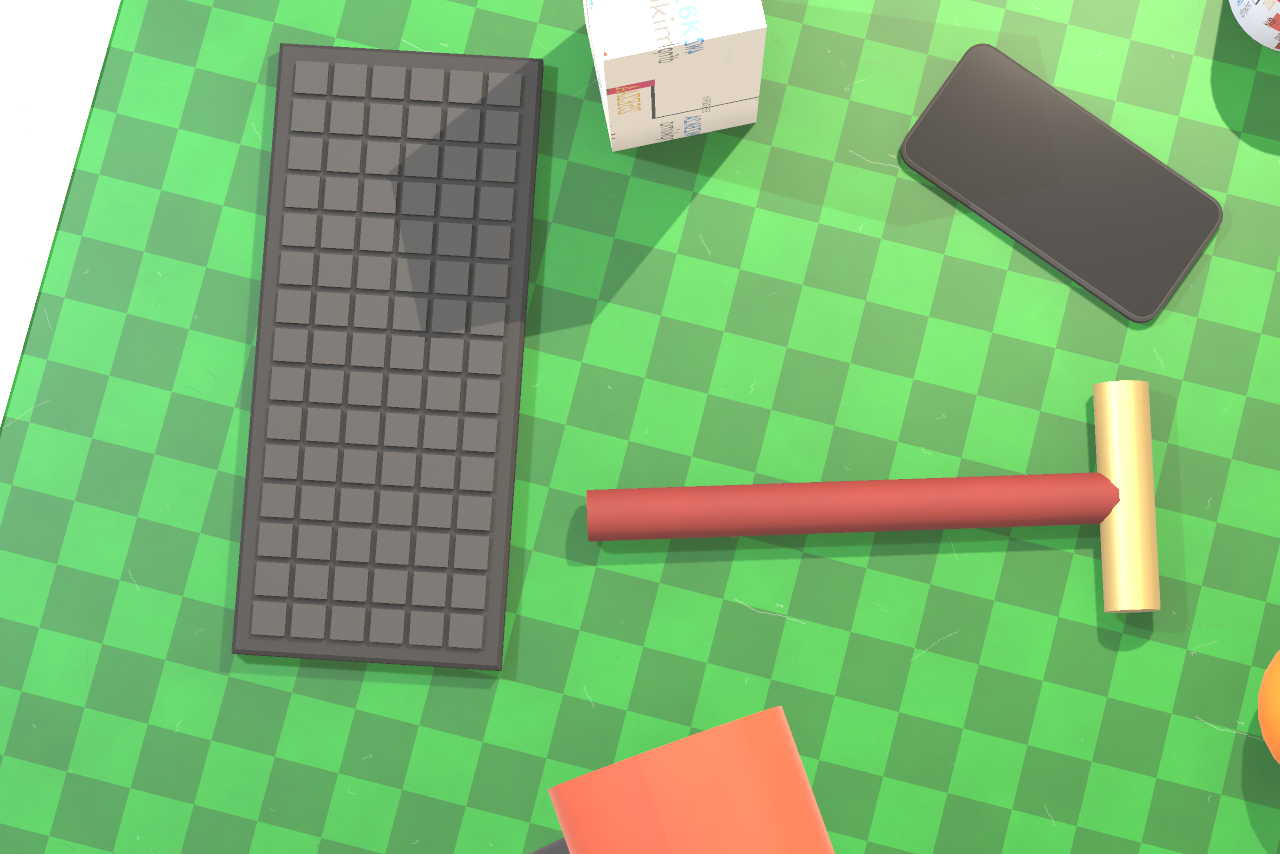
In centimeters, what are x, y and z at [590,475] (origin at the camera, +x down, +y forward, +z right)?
(2.4, 151.7, -2.4)

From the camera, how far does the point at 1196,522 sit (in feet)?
4.96

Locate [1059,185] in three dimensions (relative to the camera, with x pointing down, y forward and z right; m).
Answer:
(-0.118, 1.523, 0.206)

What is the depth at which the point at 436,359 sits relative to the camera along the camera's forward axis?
4.947 feet

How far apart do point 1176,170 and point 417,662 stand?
44.4 centimetres

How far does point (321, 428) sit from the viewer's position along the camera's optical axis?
1.50m

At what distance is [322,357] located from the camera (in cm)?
150.9

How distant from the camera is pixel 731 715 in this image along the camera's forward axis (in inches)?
59.14

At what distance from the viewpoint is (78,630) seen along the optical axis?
59.49 inches

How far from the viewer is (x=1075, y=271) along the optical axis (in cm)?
151.8

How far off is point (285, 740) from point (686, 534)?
218 millimetres

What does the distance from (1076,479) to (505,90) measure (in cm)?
33.6

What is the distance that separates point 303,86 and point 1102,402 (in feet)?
1.37

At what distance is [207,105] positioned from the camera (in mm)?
1542
